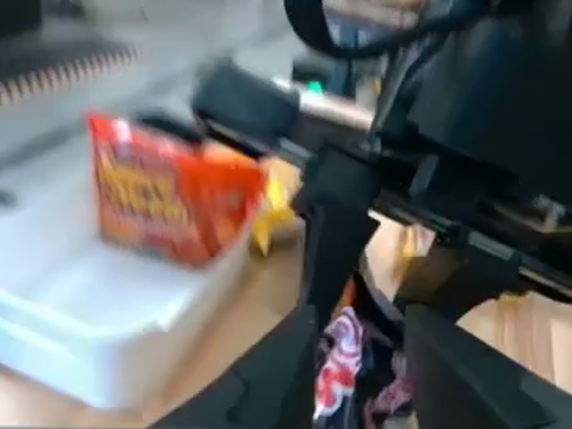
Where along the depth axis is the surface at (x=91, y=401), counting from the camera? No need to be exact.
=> About 32 centimeters
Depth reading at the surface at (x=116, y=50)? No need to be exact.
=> About 353 centimeters
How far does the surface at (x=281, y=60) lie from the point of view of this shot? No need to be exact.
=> About 392 centimeters
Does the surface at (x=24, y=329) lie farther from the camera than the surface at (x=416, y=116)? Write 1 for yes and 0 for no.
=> 1
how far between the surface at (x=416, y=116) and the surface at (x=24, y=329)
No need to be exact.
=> About 26 centimeters
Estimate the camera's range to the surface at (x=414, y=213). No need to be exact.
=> About 19 centimeters
